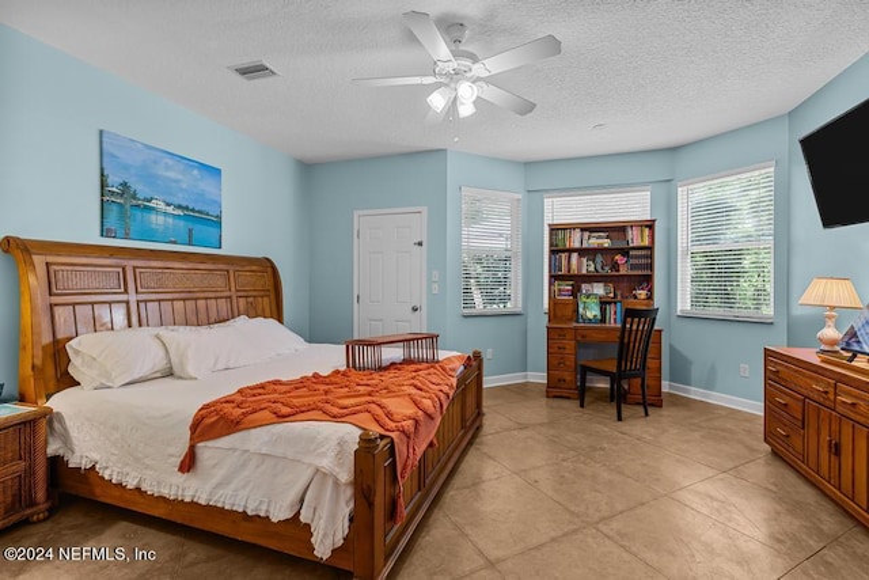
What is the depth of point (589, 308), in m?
4.812
